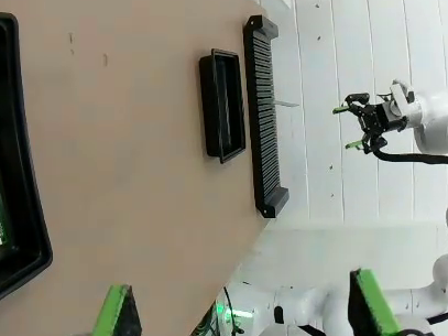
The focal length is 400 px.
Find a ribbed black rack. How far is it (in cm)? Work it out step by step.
Position in the image: (259, 31)
Edges: (259, 15), (272, 217)
Size in the image = √((272 − 259)² + (217 − 15)²) = 202 px
Real size ≈ 47.4 cm
Distance from the camera = focal length × real size / size in the image = 400 × 47.4 / 202 = 93.9 cm
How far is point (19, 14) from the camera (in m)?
0.268
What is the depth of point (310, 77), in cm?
202.6
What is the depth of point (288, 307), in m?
1.040
